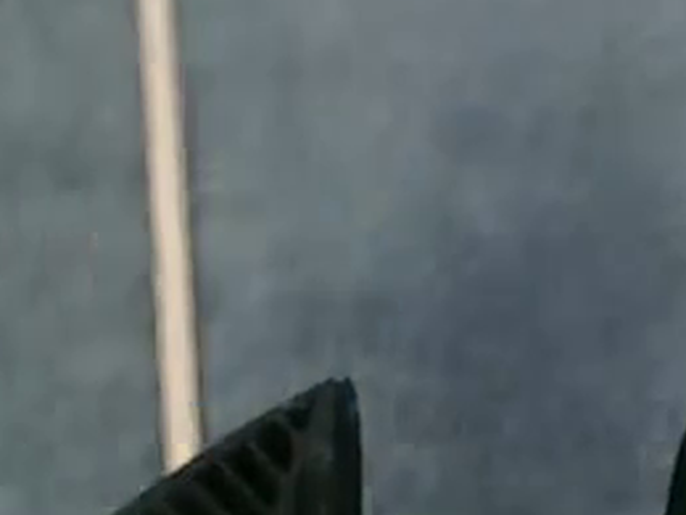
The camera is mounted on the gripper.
Depth-wise, which is further back, pixel x=521, y=328 or pixel x=35, y=415?
Options: pixel x=521, y=328 | pixel x=35, y=415
Answer:
pixel x=521, y=328
What's the depth of pixel x=460, y=349 in this frame?
Options: 17.5 centimeters | 8.8 centimeters | 24.7 centimeters | 12.4 centimeters
Answer:
24.7 centimeters
How far is pixel x=510, y=85 located from pixel x=35, y=415?
Options: 6.3 centimeters | 11.9 centimeters
Answer:
11.9 centimeters
How far off is pixel x=125, y=305 from whoever took this picture?
Options: 22.2 centimeters | 34.4 centimeters
Answer:
22.2 centimeters
Range to pixel x=510, y=85?
Options: 6.2 centimeters | 12.7 centimeters | 25.8 centimeters
Answer:
25.8 centimeters
Could you estimate how far pixel x=418, y=445 is from the camera?
Options: 24.2 centimeters | 5.1 centimeters | 52.7 centimeters | 11.1 centimeters
Answer:
24.2 centimeters
Estimate, in the real 3D scene, the distance from pixel x=460, y=349 to pixel x=521, y=328.
Answer:
1.5 centimeters
